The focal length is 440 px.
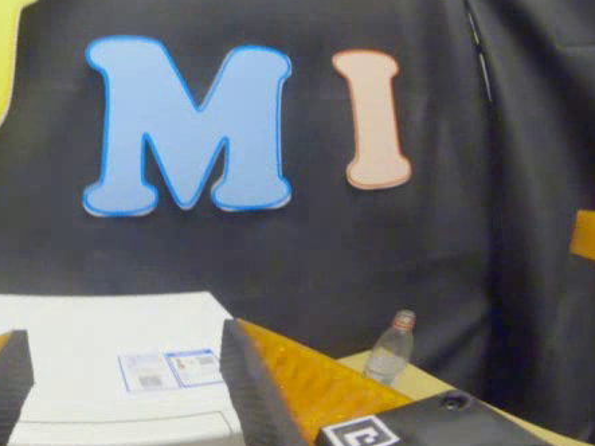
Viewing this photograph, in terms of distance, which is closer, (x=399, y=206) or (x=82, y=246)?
(x=82, y=246)

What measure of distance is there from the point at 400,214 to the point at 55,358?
2.547 feet

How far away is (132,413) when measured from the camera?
0.28m

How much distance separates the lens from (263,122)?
733 mm

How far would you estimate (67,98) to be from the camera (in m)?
0.54

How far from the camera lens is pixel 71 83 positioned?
1.760ft

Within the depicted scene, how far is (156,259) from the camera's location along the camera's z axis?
2.146 feet

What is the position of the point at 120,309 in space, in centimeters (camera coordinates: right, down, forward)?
(-19.6, 12.1, 46.5)

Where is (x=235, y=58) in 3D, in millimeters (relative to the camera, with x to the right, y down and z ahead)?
(-94, -319, 689)

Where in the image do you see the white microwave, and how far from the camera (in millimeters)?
(89,400), 284 millimeters

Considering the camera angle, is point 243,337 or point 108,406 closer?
point 243,337

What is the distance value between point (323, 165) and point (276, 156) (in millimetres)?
109

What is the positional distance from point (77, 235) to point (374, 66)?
2.331 feet

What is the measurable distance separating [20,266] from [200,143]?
1.180 ft

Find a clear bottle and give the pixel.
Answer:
[392, 344]

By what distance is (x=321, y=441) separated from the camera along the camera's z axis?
8.6 cm

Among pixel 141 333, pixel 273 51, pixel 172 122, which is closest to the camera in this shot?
pixel 141 333

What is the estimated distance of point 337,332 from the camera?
35.25 inches

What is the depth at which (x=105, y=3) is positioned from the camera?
547 millimetres
